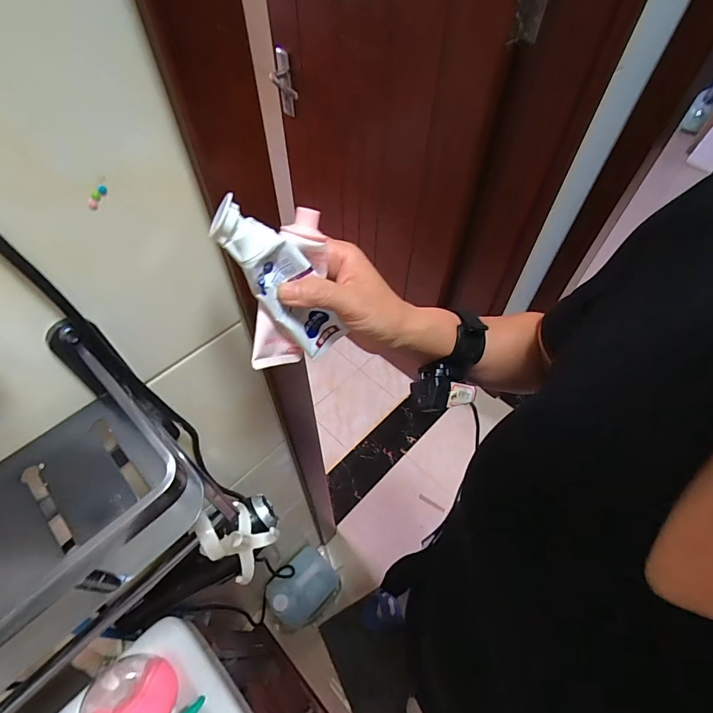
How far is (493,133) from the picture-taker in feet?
3.11

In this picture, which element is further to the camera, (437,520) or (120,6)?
(437,520)

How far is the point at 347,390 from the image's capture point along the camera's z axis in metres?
1.69

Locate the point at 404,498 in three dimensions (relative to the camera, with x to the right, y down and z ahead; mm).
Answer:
(172, 511, 1442)

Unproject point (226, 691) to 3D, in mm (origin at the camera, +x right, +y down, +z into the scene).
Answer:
(-166, 430, 512)

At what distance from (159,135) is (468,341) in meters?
0.29

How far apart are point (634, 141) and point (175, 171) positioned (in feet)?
3.31

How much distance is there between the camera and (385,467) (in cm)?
151.5

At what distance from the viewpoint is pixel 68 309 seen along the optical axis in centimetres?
25.9

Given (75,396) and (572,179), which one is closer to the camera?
(75,396)

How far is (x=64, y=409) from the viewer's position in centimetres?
30.6

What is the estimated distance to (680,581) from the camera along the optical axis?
0.523ft

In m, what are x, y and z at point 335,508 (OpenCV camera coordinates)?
(-0.073, 0.540, 1.415)

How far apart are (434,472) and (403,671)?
1.921 feet

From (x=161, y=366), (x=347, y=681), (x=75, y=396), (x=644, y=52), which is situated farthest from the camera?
(x=347, y=681)

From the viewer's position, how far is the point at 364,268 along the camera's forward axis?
320mm

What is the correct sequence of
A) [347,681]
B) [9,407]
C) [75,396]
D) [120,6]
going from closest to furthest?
[120,6]
[9,407]
[75,396]
[347,681]

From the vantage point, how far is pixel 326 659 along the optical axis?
1.17 meters

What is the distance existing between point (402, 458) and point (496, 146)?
1.07 m

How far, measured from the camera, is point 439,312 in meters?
0.37

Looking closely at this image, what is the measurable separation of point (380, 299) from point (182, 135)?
0.17 m

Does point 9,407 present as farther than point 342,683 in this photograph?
No

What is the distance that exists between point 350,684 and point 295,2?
5.860 ft
